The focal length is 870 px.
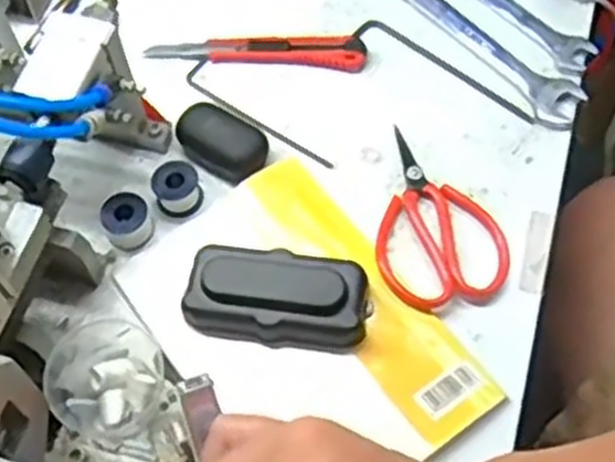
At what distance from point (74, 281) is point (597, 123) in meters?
0.980

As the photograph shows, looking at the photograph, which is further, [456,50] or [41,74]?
[456,50]

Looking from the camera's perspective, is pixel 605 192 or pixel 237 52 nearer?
pixel 237 52

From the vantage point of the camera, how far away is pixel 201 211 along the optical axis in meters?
0.556

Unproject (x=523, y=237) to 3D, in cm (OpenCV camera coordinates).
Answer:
(13.3, 0.4, 54.3)

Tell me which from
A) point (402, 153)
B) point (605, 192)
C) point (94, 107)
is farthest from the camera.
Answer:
point (605, 192)

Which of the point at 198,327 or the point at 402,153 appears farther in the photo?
the point at 402,153

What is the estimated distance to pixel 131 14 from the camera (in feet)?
2.104

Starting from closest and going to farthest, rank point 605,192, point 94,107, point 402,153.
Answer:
1. point 94,107
2. point 402,153
3. point 605,192

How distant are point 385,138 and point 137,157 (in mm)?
167

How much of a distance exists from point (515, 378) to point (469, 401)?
0.105 feet

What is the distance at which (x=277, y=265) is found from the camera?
1.672 ft

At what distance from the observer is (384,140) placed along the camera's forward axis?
58.2cm

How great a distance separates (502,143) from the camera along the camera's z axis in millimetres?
579

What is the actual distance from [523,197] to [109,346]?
0.901 ft

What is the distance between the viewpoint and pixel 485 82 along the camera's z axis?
1.974 feet

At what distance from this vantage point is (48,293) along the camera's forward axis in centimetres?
53.7

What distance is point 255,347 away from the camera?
514 mm

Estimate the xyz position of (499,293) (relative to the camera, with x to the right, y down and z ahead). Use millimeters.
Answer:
(115, 37, 527)

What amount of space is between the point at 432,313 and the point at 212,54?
0.243m

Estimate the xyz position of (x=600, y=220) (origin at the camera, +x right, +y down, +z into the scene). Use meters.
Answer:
(0.220, -0.008, 0.666)

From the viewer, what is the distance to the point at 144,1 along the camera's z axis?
64.5 cm
